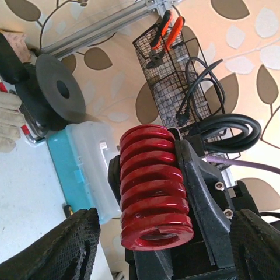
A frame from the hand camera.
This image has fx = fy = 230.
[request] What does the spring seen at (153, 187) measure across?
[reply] 1.1 inches.
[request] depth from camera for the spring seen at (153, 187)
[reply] 3.8 inches.
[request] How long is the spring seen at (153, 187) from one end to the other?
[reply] 2.3 inches.
